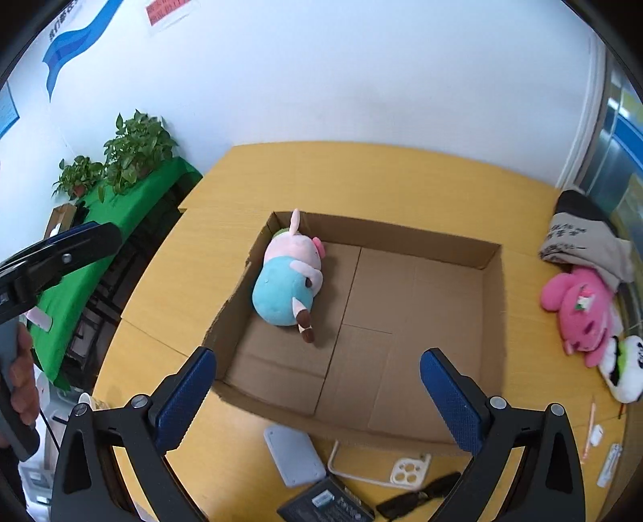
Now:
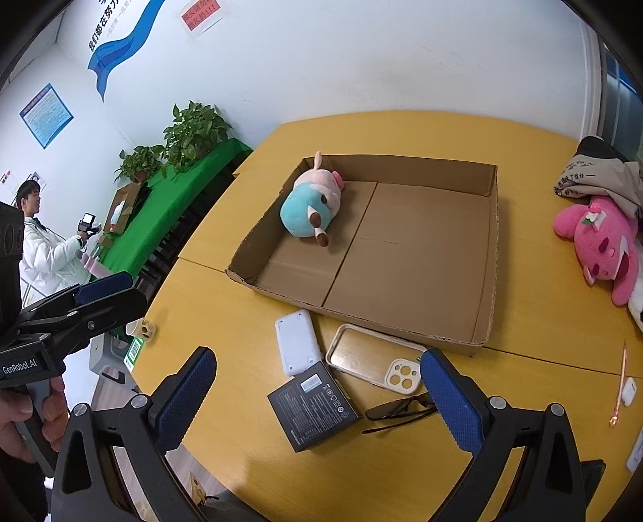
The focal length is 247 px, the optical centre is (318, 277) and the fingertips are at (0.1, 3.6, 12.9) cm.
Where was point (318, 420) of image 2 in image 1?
out of view
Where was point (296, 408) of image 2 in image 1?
[311, 520]
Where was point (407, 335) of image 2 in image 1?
[408, 445]
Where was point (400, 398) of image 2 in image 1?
[407, 492]
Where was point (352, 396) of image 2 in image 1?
[361, 497]
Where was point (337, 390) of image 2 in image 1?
[350, 500]
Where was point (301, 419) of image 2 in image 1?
out of view
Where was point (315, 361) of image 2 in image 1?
[321, 475]
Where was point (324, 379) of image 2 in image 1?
[336, 493]
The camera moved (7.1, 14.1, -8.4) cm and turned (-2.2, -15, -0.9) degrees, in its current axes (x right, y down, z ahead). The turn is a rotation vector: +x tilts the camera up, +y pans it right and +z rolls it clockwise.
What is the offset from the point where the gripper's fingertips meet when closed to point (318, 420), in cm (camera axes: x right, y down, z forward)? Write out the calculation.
Same point in image 1: out of view, so can't triangulate
Estimated depth ≈ 28.2 cm
Right of the camera ≈ 0.1 cm
Down from the camera ≈ 18.7 cm
From the fingertips = (right, down, depth) − fingertips = (0.1, 18.7, 28.2) − (0.1, 3.6, 12.9) = (0.0, 15.1, 15.3) cm
If I closed now, would that point be between the fingertips? no
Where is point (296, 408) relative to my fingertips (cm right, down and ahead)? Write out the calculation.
Same point in image 1: (311, 520)
Lens distortion: too large to triangulate
Estimated depth ≈ 30.0 cm
Right of the camera ≈ -2.9 cm
Down from the camera ≈ 17.8 cm
From the fingertips = (right, down, depth) − fingertips = (-2.9, 17.8, 30.0) − (0.1, 3.6, 12.9) = (-3.0, 14.2, 17.1) cm
If I closed now, would that point be between the fingertips? no
